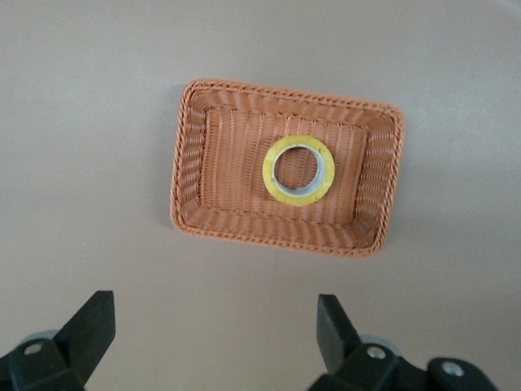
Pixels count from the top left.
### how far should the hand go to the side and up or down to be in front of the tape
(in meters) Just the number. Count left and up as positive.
-0.124, 0.009

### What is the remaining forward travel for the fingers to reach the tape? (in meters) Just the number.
0.391

